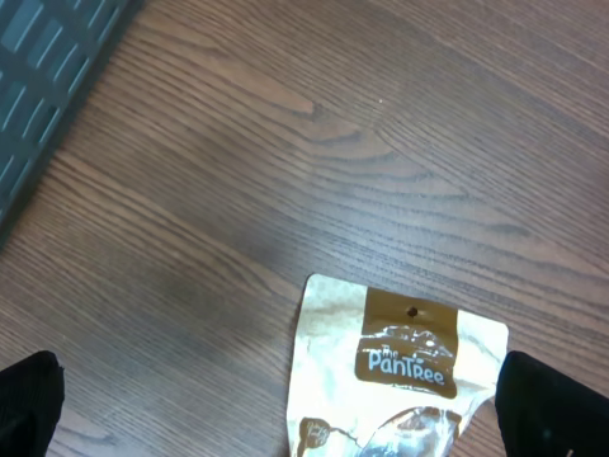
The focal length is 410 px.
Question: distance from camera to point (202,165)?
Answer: It's about 297 mm away.

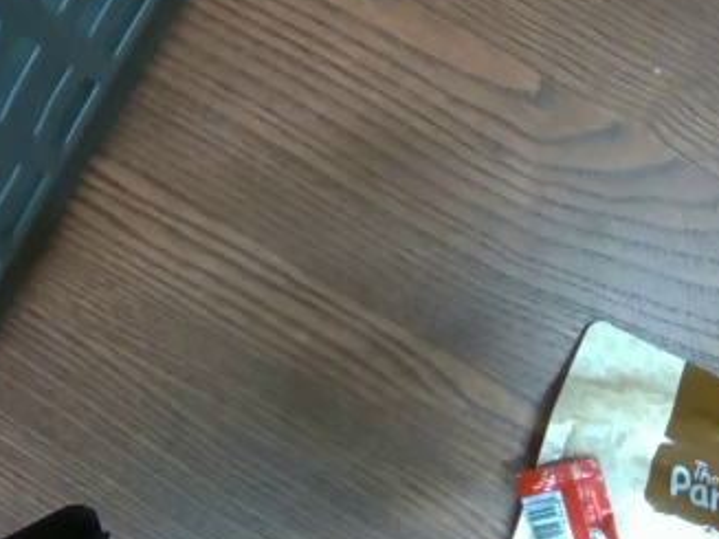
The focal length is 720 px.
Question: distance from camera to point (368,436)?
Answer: It's about 301 mm away.

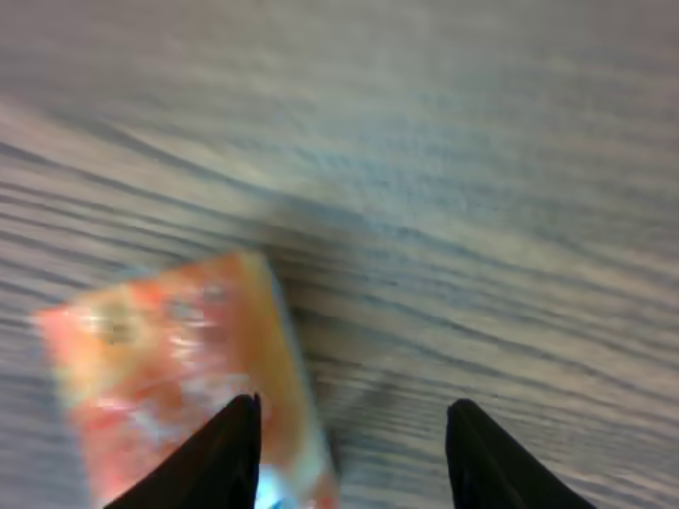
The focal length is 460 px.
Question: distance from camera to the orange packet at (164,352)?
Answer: It's about 104 mm away.

